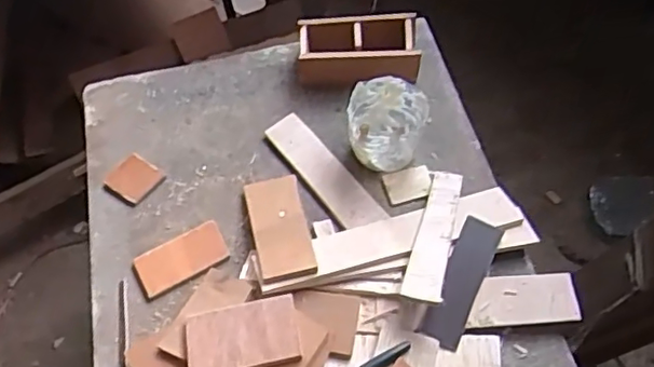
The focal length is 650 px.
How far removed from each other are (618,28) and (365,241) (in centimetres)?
111.7

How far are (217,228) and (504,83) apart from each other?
37.81 inches

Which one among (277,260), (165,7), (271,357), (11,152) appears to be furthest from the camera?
(165,7)

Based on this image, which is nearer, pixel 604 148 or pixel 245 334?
pixel 245 334

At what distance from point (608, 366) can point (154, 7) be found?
112.8 centimetres

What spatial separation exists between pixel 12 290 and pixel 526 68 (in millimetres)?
1092

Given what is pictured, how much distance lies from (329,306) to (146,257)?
15.8 cm

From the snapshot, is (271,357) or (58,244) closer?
(271,357)

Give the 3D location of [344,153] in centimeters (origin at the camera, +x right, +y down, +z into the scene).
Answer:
(1.6, -2.7, 58.5)

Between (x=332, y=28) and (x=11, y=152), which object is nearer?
(x=332, y=28)

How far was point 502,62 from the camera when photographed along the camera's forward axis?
4.536 ft

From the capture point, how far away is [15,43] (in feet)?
4.146

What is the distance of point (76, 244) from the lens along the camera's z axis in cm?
119.5

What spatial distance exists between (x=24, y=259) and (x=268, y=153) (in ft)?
2.625

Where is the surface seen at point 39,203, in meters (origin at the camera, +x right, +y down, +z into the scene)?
(-0.476, 0.033, 1.079)

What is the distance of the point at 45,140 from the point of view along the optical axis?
1174 millimetres

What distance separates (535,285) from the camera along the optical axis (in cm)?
49.3

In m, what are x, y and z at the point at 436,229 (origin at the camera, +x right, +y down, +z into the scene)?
(0.086, 0.036, 0.511)

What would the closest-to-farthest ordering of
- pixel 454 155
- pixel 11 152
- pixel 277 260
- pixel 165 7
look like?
pixel 277 260
pixel 454 155
pixel 11 152
pixel 165 7

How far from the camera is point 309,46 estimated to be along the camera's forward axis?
61.5 centimetres

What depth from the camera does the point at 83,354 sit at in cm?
107.0

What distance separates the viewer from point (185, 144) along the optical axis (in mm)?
596

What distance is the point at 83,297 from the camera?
112.2 centimetres
